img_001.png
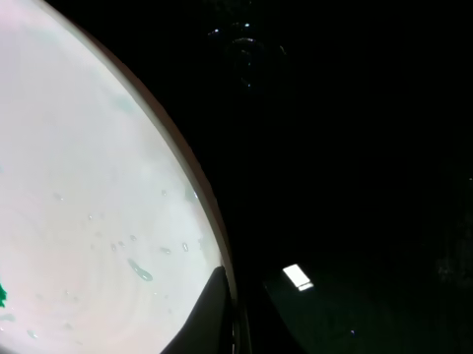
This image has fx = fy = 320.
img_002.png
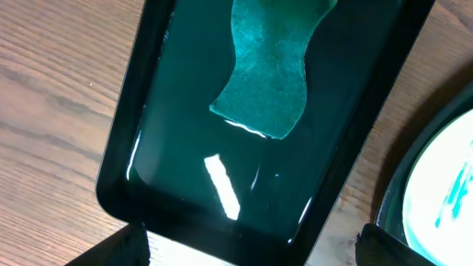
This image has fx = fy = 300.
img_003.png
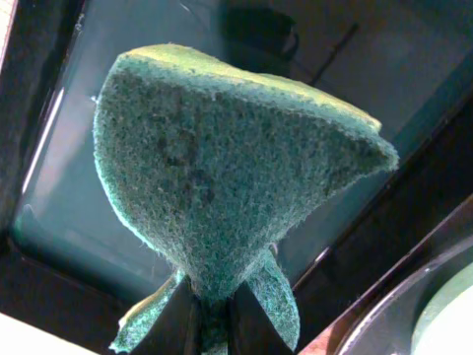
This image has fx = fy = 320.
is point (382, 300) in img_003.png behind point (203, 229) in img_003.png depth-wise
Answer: Yes.
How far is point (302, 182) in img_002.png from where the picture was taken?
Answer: 268 millimetres.
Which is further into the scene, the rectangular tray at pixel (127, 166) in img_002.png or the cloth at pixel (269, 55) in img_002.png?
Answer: The rectangular tray.
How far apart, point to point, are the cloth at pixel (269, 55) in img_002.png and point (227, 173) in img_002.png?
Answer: 113 millimetres.
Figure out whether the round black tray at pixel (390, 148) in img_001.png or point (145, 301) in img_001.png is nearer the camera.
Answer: The round black tray at pixel (390, 148) in img_001.png.
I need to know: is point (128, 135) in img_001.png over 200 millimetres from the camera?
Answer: No.
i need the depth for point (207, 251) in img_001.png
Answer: 101 millimetres.
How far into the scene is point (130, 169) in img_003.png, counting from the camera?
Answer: 77 millimetres.
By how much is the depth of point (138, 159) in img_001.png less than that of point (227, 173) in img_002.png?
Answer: 179 millimetres.
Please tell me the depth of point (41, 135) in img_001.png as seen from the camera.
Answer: 103 millimetres.
